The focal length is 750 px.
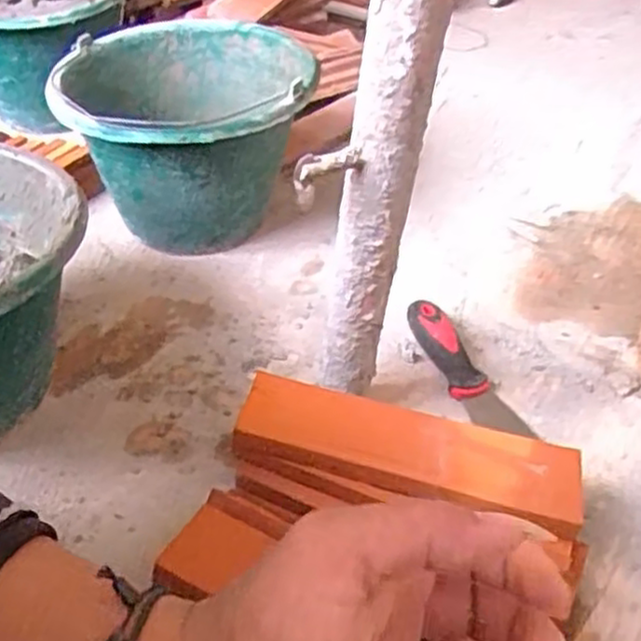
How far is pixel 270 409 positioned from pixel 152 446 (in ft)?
0.421

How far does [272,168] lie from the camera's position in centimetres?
74.8

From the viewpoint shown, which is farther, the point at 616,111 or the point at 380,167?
the point at 616,111

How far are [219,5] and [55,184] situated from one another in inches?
22.74

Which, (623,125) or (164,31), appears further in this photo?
(623,125)

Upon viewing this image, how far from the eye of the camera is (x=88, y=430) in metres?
0.608

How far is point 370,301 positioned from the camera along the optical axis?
1.722ft

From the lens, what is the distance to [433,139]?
3.234ft

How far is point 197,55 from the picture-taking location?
0.847 metres

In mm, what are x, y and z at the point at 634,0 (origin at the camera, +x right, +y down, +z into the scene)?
(559, -577, 1420)

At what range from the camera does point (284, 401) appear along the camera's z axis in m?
0.537

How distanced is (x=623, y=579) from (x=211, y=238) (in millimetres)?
477

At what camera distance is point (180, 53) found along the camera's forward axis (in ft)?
2.759

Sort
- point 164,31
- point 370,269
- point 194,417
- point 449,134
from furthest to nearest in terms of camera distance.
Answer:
point 449,134
point 164,31
point 194,417
point 370,269

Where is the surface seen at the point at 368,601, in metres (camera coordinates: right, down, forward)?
(0.013, 0.078, 0.210)

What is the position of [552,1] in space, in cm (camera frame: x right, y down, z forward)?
(40.4, -56.3, 137.1)

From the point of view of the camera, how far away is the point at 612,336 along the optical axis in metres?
0.719

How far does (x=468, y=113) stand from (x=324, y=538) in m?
0.946

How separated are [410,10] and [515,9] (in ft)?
3.465

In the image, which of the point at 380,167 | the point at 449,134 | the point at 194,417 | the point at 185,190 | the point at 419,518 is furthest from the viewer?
the point at 449,134

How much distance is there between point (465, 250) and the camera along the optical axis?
2.633 ft

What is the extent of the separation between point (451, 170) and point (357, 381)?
419 millimetres

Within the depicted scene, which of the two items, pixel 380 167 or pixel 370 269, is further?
pixel 370 269
